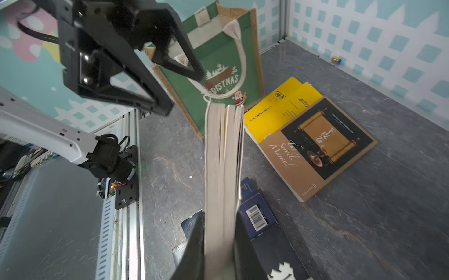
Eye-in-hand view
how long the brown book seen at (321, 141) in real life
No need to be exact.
Probably 211 mm.
